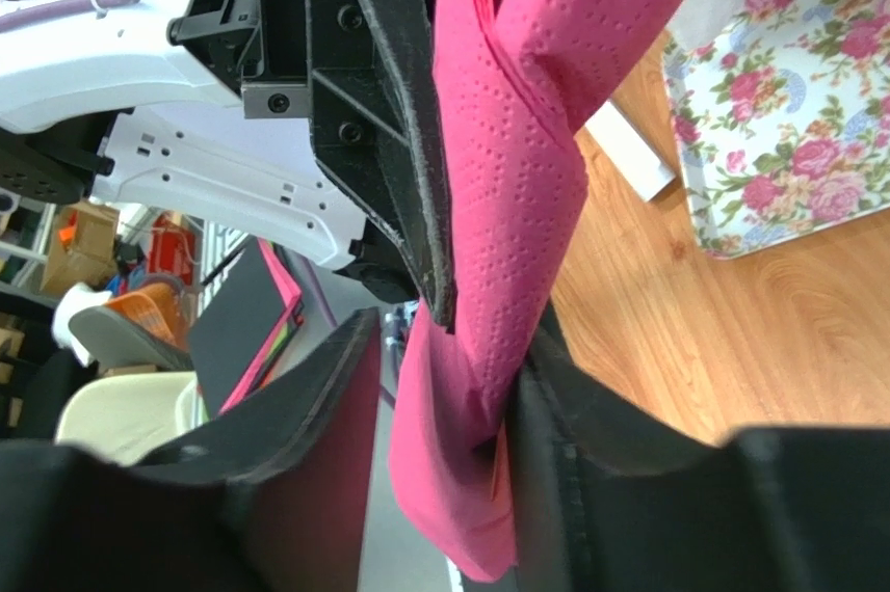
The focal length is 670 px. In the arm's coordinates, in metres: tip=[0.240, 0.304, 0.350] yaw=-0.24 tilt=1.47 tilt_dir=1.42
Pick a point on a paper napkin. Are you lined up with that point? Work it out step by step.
Paper napkin: pixel (517, 154)
Where the gripper would land, going straight down: (875, 516)
Offset right in the picture ~ 0.054 m, after correcting for the viewing angle (in raw pixels, the point is left of the landing spot)
Offset up in the picture ~ -0.007 m, after correcting for the viewing angle (in raw pixels, the point is above the landing spot)
Picture right, in the arm's axes = (cos(yaw), sin(yaw)) = (cos(-0.24), sin(-0.24)) = (0.971, -0.238)
Picture up, in the arm's axes = (-sin(yaw), cos(yaw)) = (0.238, 0.971)
Move = offset right * picture right + offset up * picture up = 0.054 * (0.971, -0.238) + (-0.007) * (0.238, 0.971) = (0.051, -0.020) m
New position = tip + move = (0.240, 0.304) + (0.051, -0.020) = (0.291, 0.284) m
Length of the move = sqrt(0.051**2 + (-0.020)**2) = 0.055 m
Lined up (within 0.02 m)? 0.055 >= 0.02, so no
